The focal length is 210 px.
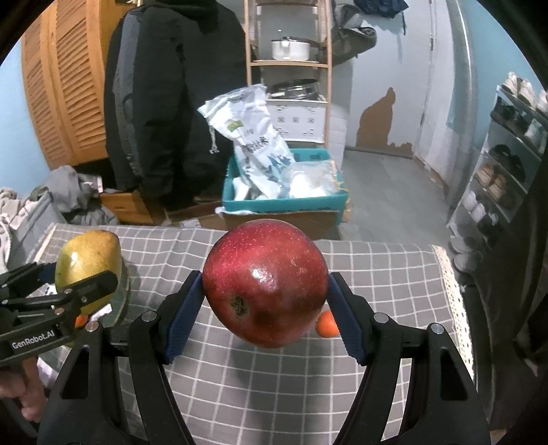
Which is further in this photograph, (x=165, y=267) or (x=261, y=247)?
(x=165, y=267)

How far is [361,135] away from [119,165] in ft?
5.310

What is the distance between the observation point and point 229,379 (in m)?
0.245

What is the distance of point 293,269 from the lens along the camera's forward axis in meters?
0.094

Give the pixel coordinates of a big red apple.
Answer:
(265,282)

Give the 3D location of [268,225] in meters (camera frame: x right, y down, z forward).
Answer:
(0.002, 0.002, 0.113)

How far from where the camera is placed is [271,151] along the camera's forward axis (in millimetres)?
647

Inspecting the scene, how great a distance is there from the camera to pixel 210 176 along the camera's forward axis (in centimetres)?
71.4

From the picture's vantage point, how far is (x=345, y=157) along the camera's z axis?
1.466 metres

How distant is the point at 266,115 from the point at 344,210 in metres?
0.378

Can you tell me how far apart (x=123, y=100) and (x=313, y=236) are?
2.475 feet

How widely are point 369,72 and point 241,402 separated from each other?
176.0 cm

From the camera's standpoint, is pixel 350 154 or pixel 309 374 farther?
pixel 350 154

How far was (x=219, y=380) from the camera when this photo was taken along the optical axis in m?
0.244

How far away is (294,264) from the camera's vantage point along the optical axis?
96 millimetres

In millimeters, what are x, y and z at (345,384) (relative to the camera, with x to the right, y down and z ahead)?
(120, 244, 229)

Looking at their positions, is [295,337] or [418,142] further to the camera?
[418,142]

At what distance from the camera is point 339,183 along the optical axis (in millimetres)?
530
